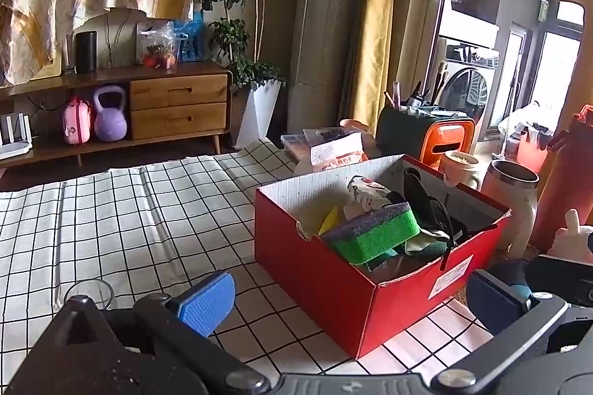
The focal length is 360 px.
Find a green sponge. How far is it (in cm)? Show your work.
Pixel: (379, 235)
Edge pixels: (336, 251), (414, 215)
Size in the image = √((414 − 336)² + (251 − 215)²) = 86 px
True size ≈ 7.3 cm
Depth = focal length × true size / size in the image = 360 × 7.3 / 86 = 30.6 cm
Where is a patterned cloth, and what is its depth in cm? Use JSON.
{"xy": [367, 189], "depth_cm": 43.8}
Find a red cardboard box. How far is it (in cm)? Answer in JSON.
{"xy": [355, 290], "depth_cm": 30.8}
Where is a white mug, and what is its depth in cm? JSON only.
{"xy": [461, 167], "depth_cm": 64.9}
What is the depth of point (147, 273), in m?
0.39
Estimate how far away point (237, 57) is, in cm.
167.8
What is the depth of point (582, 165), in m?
0.49
